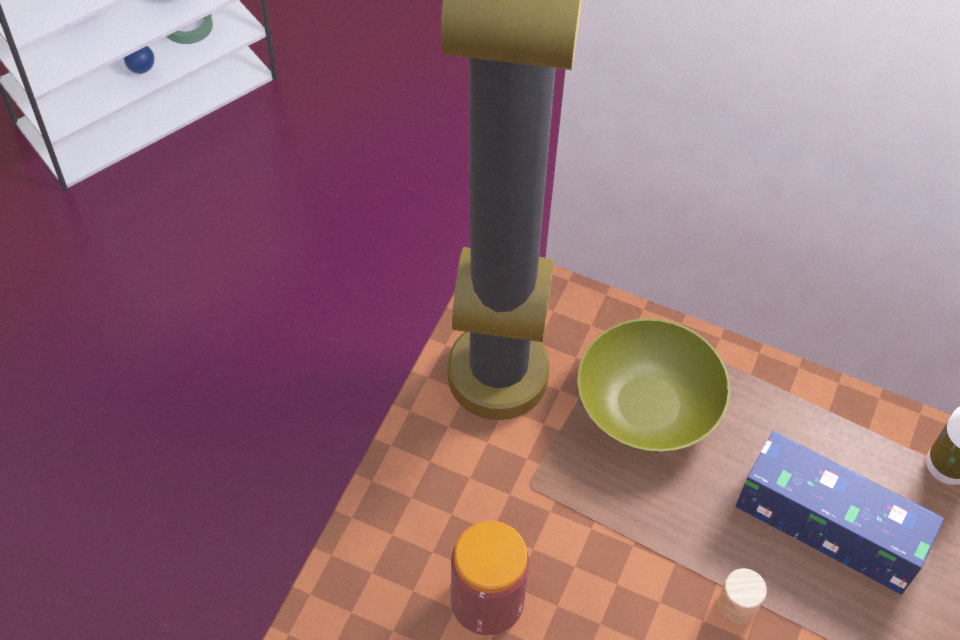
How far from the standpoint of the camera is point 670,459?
1625 millimetres

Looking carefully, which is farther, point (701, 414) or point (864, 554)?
point (701, 414)

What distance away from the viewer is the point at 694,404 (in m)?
1.654

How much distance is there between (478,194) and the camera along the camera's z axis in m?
1.288

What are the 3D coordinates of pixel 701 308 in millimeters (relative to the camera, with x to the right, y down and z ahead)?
(348, -18, 2231)

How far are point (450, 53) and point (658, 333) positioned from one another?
0.689 m

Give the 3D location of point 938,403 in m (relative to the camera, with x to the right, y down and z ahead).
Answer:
(0.700, 0.127, 2.166)

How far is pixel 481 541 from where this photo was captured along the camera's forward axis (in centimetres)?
142.6

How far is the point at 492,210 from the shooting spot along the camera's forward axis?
129.5 cm

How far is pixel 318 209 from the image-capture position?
284.6 cm

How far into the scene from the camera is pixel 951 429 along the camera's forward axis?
1550 mm

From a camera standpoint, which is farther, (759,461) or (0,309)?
(0,309)

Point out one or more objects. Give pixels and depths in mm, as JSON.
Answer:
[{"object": "bowl", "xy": [653, 385], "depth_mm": 1672}, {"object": "box", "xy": [839, 512], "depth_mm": 1510}]

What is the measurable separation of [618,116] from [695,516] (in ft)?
2.044

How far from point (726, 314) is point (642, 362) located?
0.569m

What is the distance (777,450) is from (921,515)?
164 millimetres

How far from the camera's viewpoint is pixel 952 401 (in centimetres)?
214.7

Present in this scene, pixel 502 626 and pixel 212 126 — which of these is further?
pixel 212 126
